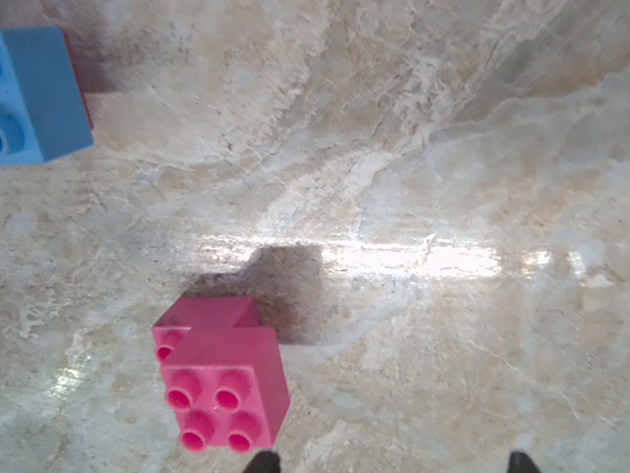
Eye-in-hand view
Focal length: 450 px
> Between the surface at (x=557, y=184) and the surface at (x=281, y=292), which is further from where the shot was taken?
The surface at (x=281, y=292)
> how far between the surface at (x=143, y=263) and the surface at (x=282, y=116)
About 8.2 centimeters
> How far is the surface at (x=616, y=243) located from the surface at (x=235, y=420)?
About 13.4 centimeters
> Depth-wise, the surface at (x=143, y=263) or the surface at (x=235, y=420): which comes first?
The surface at (x=235, y=420)
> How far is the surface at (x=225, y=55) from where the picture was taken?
About 14.9 centimeters
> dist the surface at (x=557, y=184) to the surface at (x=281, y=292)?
About 10.6 centimeters
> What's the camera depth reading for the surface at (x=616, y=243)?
About 13.3 centimeters
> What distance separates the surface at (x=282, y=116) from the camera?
About 15.1 centimeters
